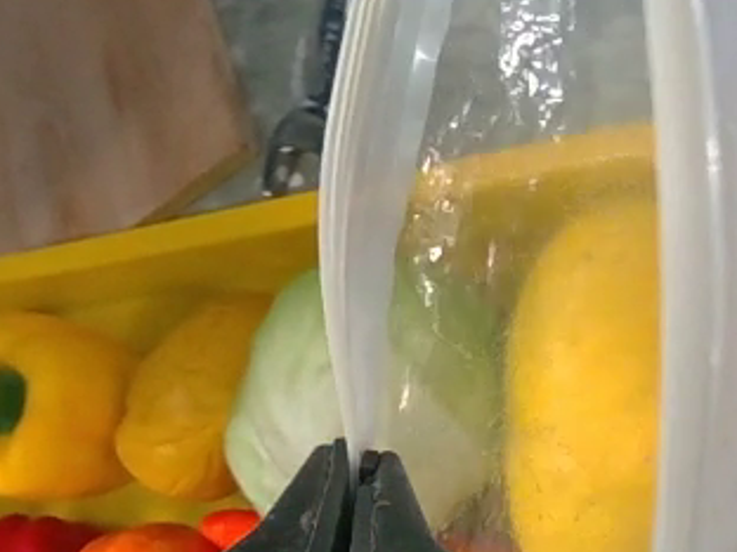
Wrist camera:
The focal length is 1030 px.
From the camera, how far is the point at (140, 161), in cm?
47.2 centimetres.
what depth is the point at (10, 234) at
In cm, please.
52.4 centimetres.
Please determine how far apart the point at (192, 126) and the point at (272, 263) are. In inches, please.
4.0 inches.
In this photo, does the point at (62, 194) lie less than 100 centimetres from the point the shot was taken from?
Yes.
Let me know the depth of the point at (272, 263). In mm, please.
386 millimetres.
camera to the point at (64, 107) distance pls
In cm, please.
50.8 centimetres.
